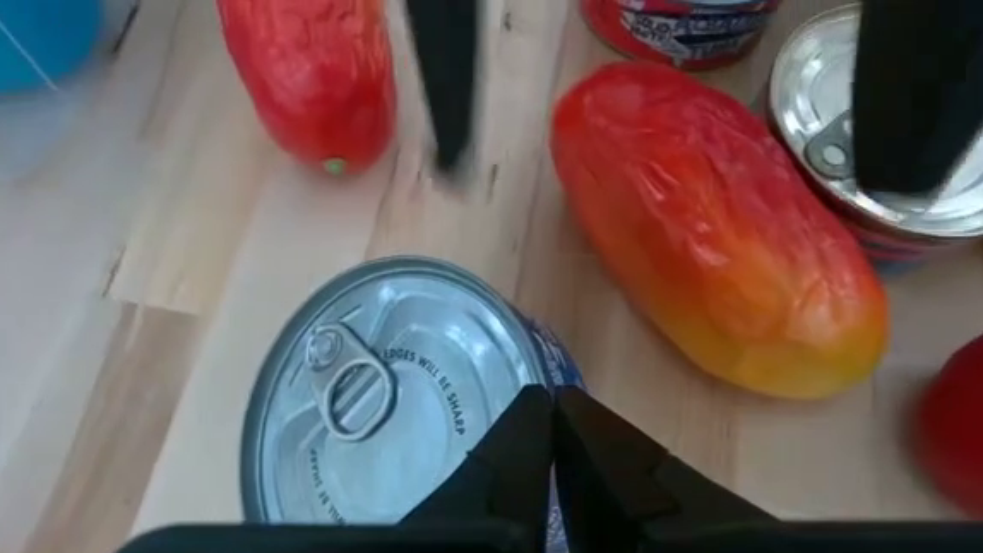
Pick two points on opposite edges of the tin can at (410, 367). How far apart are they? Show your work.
Actual size ≈ 7.5 cm
Edge pixels: (242, 490), (503, 299)
Size in the image = √((503 − 242)² + (490 − 299)²) = 323 px
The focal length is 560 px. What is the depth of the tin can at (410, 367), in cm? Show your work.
Depth = focal length × actual size / size in the image = 560 × 7.5 / 323 = 13.0 cm
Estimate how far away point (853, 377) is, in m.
0.149
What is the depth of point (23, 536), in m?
0.160
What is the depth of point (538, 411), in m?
0.091
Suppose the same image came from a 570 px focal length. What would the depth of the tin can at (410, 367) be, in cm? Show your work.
Depth = focal length × actual size / size in the image = 570 × 7.5 / 323 = 13.2 cm
